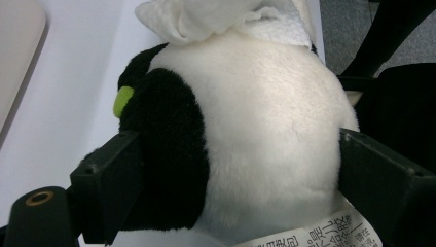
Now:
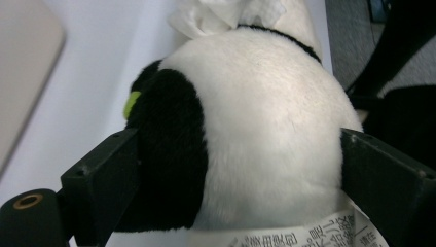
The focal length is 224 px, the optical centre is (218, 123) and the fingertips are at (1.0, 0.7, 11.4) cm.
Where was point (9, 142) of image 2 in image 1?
out of view
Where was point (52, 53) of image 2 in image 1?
[36, 39]
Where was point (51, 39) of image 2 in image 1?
[33, 24]
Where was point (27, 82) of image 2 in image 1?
[10, 71]
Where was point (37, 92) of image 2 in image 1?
[22, 82]
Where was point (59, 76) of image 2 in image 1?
[44, 65]
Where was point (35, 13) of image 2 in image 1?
out of view
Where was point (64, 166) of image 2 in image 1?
[54, 159]
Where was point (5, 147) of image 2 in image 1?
out of view
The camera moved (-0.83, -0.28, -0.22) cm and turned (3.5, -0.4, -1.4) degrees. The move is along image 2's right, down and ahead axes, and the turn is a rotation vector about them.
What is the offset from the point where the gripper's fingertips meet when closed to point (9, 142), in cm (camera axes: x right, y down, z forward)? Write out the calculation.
Same point in image 1: out of view, so can't triangulate
Depth ~ 22.2 cm
Right of the camera ~ -20.9 cm
Down from the camera ~ 1.9 cm
From the fingertips = (right, down, depth) - fingertips = (-20.9, 1.9, 22.2) - (1.0, 0.7, 11.4) = (-21.9, 1.2, 10.8) cm
Would closing now pinch that exact spot? no
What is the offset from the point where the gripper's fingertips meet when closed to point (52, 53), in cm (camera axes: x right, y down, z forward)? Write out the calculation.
Same point in image 1: (36, 39)
Lens distortion: small
With the camera's turn undone = (36, 39) rotated by (-3.5, 0.4, 1.4) degrees = (44, 50)
Disparity in x = 44 - 52 = -8 px, too small to triangulate
Depth ~ 25.7 cm
Right of the camera ~ -19.2 cm
Down from the camera ~ -8.2 cm
From the fingertips = (right, down, depth) - fingertips = (-19.2, -8.2, 25.7) - (1.0, 0.7, 11.4) = (-20.2, -8.9, 14.3) cm
Would closing now pinch that exact spot? no
